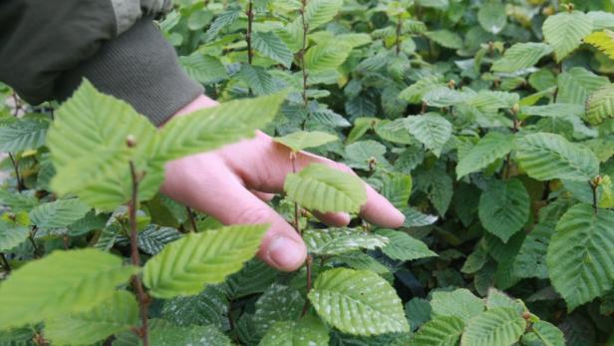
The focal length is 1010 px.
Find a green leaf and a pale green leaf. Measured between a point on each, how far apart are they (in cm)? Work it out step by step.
Green leaf: pixel (109, 148), depth ≈ 44.8 cm
Pale green leaf: pixel (200, 259), depth ≈ 49.1 cm
Offset across the image ≈ 6.4 cm
Depth offset = 49.1 - 44.8 = 4.3 cm
Straight-line distance = √(offset across the image² + depth offset²) = √(6.4² + 4.3²) = 7.7 cm
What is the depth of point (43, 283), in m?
0.45
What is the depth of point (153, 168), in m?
0.46
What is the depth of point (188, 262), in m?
0.49
